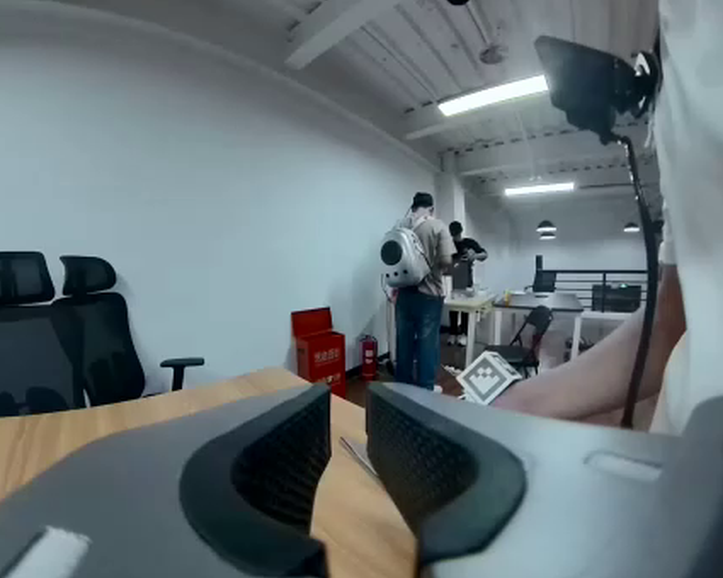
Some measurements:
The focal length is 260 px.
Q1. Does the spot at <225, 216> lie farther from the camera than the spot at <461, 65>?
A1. no

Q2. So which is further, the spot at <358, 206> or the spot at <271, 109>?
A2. the spot at <358, 206>

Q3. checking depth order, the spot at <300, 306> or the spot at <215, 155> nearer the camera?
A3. the spot at <215, 155>

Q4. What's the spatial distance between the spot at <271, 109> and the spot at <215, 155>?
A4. approx. 0.54 m

